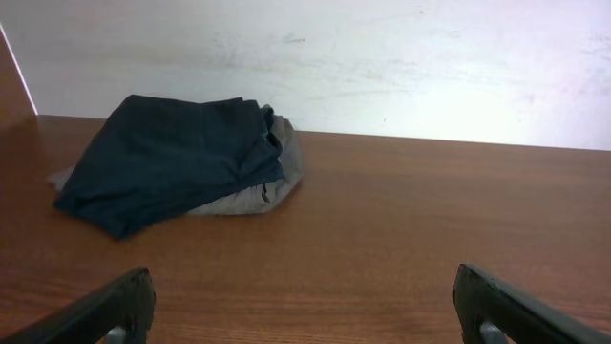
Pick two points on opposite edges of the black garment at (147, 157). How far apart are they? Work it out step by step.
Physical span ≈ 30.7 cm
Opposite edges: (62, 190), (272, 111)
Apparent span = √((272 - 62)² + (190 - 111)²) = 224 px
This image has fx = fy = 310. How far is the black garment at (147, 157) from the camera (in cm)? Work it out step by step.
Distance = focal length · physical span / apparent span = 310 · 30.7 / 224 = 42.5 cm
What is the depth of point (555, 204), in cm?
45.4
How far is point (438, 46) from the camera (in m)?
0.54
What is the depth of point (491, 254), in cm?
35.6
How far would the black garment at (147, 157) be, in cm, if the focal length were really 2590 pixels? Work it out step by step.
Distance = focal length · physical span / apparent span = 2590 · 30.7 / 224 = 355.0 cm
